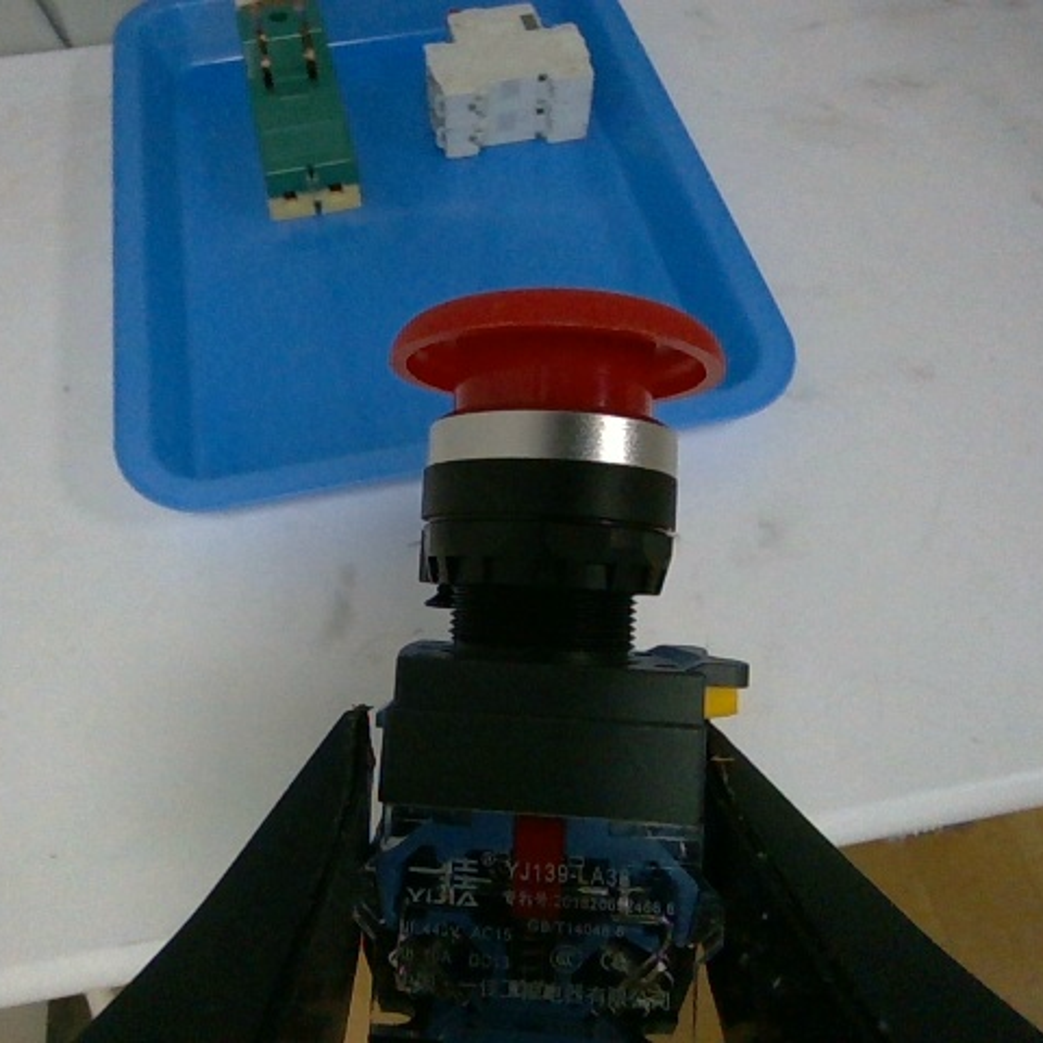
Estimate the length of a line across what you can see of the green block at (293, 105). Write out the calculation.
Real size ≈ 4.3 cm
Opposite edges: (252, 113), (342, 97)
Size in the image = √((342 - 252)² + (113 - 97)²) = 91 px
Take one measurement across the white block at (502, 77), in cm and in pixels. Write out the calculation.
Real size ≈ 7.7 cm
Opposite edges: (428, 89), (589, 64)
Size in the image = √((589 - 428)² + (89 - 64)²) = 163 px
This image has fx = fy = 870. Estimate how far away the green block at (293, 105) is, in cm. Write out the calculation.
Distance from the camera = focal length · real size / size in the image = 870 · 4.3 / 91 = 41.1 cm
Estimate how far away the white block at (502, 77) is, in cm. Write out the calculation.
Distance from the camera = focal length · real size / size in the image = 870 · 7.7 / 163 = 41.1 cm
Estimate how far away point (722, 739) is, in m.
0.093
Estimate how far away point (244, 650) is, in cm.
31.1
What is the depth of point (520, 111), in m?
0.419
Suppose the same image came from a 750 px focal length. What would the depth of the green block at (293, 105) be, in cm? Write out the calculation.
Distance from the camera = focal length · real size / size in the image = 750 · 4.3 / 91 = 35.4 cm
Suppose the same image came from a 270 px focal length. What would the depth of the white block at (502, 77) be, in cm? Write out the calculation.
Distance from the camera = focal length · real size / size in the image = 270 · 7.7 / 163 = 12.8 cm
